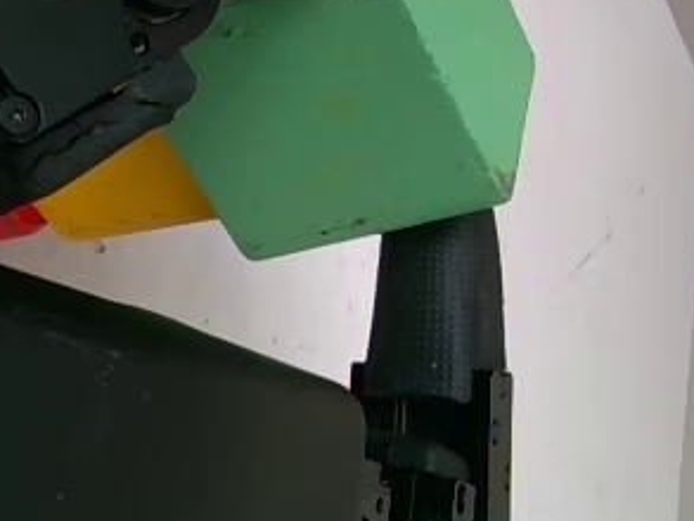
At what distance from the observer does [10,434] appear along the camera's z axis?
65 mm

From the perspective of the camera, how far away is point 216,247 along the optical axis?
318mm

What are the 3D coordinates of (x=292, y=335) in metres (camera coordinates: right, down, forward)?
(-0.021, 0.027, 0.348)

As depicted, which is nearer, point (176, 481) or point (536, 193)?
point (176, 481)

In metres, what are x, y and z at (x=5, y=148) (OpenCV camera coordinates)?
(-0.031, -0.010, 0.081)

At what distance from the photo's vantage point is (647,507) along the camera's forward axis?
0.662 m

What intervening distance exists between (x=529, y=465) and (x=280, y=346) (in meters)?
0.216

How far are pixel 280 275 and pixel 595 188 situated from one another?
1.185 feet

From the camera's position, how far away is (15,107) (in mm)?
79

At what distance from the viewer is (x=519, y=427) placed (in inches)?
19.84

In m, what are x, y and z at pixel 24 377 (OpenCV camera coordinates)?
(-0.023, 0.008, 0.066)

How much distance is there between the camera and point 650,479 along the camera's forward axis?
674mm

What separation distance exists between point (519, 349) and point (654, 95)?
0.388 m

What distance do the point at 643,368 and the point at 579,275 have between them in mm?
126

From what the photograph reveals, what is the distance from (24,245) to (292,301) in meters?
0.121

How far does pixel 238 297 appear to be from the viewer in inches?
12.83

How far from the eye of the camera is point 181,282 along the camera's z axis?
303mm

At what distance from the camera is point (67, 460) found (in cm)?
6.8
